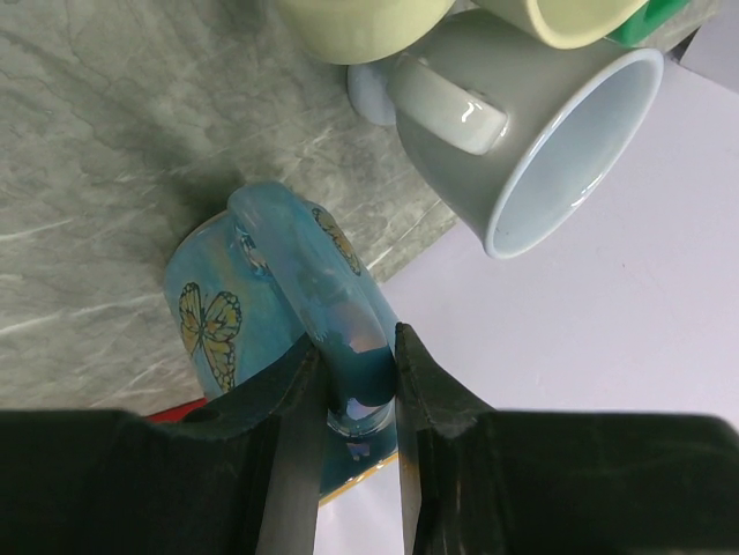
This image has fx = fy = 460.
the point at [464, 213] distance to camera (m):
0.161
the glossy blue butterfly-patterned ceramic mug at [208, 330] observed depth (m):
0.165
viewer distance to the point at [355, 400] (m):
0.123
